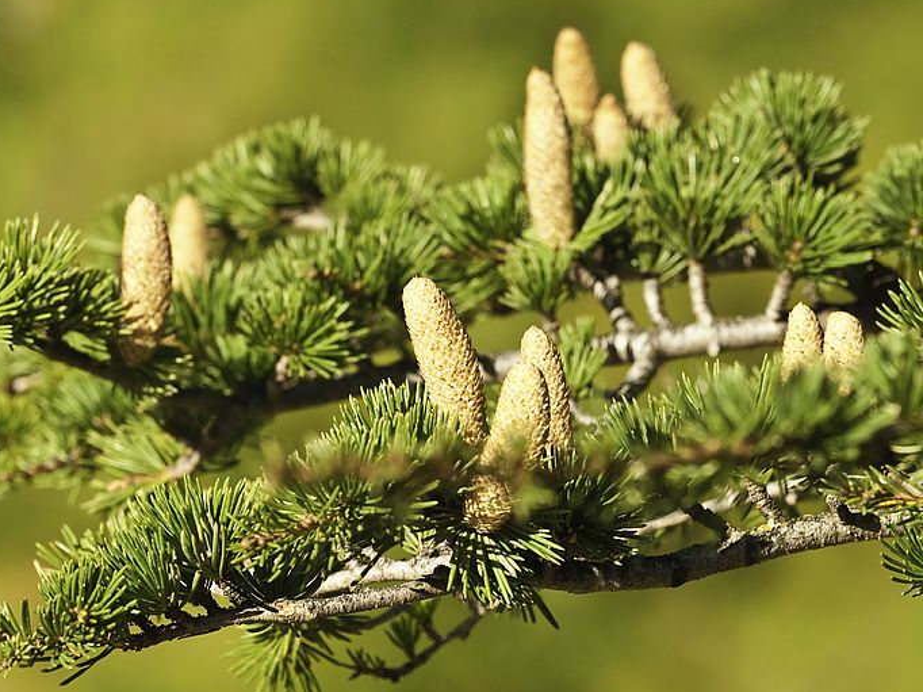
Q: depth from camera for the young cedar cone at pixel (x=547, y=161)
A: Approx. 48.4 centimeters
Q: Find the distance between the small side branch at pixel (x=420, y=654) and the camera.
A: Approx. 47.6 centimeters
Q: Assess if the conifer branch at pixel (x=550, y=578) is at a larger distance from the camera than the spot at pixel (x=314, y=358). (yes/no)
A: No
